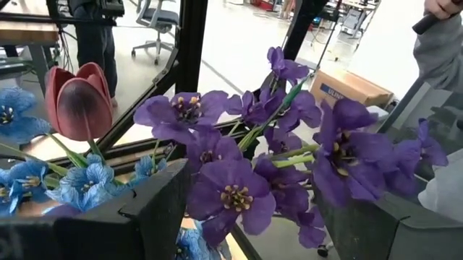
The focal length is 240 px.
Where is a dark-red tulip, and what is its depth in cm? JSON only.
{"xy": [77, 98], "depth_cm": 12.8}
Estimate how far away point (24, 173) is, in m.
0.148
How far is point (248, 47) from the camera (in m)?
3.959
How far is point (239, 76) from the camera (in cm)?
293.8
